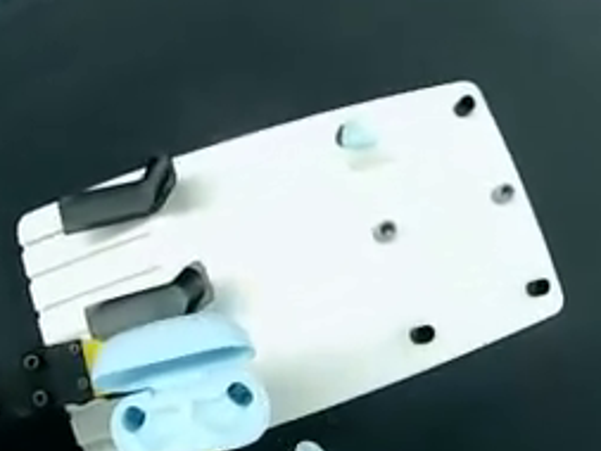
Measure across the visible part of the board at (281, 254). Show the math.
Actual size ≈ 15.9 cm
Opposite edges: (240, 137), (334, 404)
Size in the image = √((334 - 240)² + (404 - 137)²) = 283 px
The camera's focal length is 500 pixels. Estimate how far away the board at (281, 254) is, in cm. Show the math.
Distance = focal length · actual size / size in the image = 500 · 15.9 / 283 = 28.1 cm
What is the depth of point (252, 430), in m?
0.15
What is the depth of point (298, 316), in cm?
26.9
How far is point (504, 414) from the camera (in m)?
0.28
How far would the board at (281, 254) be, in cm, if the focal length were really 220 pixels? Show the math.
Distance = focal length · actual size / size in the image = 220 · 15.9 / 283 = 12.4 cm
